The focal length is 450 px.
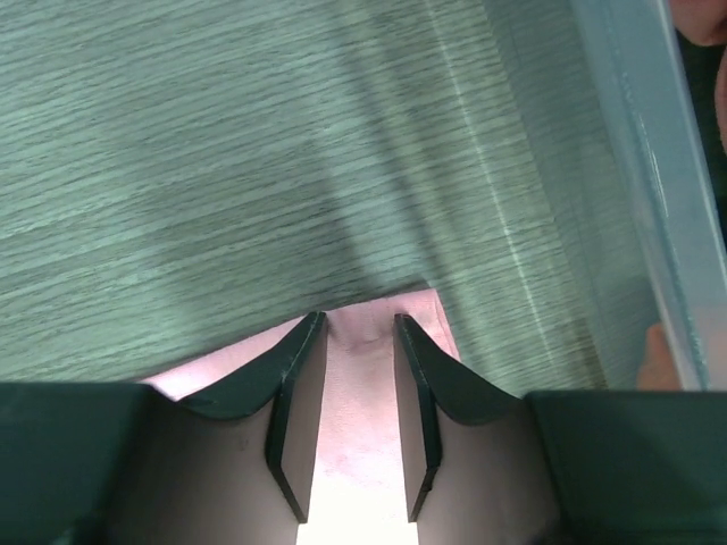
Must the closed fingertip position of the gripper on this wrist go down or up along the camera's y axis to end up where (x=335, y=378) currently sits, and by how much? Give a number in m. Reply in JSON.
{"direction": "down", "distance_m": 0.020}

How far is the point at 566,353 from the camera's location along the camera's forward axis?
0.166 meters

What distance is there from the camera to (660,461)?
32 millimetres

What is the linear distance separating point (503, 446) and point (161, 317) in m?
0.133

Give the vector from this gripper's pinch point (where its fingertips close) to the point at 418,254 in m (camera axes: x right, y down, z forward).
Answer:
(0.021, -0.024, 0.003)

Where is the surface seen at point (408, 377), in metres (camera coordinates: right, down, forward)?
(0.009, 0.023, 0.097)

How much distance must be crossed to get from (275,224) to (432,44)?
0.248ft

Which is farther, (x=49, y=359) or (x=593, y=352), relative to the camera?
(x=593, y=352)

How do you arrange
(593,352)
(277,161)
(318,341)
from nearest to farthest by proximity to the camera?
1. (318,341)
2. (277,161)
3. (593,352)

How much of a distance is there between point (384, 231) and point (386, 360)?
1.82 inches

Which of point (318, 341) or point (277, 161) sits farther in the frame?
point (277, 161)

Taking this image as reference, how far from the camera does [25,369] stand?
0.147 metres

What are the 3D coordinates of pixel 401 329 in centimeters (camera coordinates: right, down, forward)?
(1.0, 1.6, 12.6)

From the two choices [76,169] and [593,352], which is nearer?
[76,169]

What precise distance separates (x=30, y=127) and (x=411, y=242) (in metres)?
0.123

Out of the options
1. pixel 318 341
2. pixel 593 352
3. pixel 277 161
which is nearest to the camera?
pixel 318 341

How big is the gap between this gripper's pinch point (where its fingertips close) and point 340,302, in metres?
0.010

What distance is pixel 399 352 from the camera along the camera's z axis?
12.0 centimetres

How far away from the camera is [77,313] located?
0.475 ft

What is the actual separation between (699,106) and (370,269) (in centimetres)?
12.4

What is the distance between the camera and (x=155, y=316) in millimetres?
147

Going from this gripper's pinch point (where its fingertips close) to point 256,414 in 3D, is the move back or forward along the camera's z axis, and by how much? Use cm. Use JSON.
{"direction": "back", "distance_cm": 8.6}

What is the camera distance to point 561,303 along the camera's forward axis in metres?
0.161

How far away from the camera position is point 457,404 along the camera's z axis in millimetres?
73

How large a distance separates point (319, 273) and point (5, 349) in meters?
0.106

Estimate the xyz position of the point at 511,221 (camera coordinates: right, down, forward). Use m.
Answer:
(0.051, -0.017, 0.153)

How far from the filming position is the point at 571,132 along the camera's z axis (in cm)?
14.9
